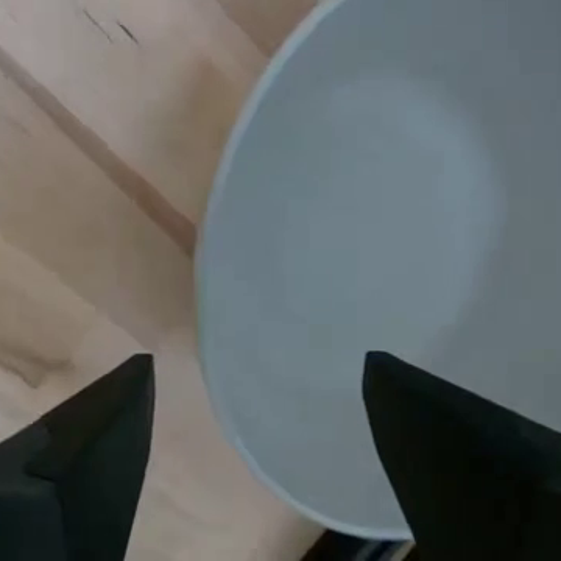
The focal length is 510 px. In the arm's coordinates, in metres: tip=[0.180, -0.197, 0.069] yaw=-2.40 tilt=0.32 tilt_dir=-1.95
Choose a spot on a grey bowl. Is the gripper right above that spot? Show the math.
Grey bowl: at (441, 234)
Where the gripper would land: (176, 287)
Gap right in the picture ≈ 0.118 m
Gap up in the picture ≈ 0.016 m
Picture right, in the arm's axes = (cos(yaw), sin(yaw)) = (cos(-2.40), sin(-2.40)) = (-0.737, -0.675)
Picture up, in the arm's axes = (-sin(yaw), cos(yaw)) = (0.675, -0.737)
Move = gap right × picture right + gap up × picture up = 0.118 × (-0.737, -0.675) + 0.016 × (0.675, -0.737) = (-0.076, -0.091) m
Goal = tip + move = (0.180, -0.197) + (-0.076, -0.091) = (0.104, -0.288) m
Length of the move = √((-0.076)² + (-0.091)²) = 0.119 m
Lined up (within 0.02 m)? 0.119 ≥ 0.02, so no
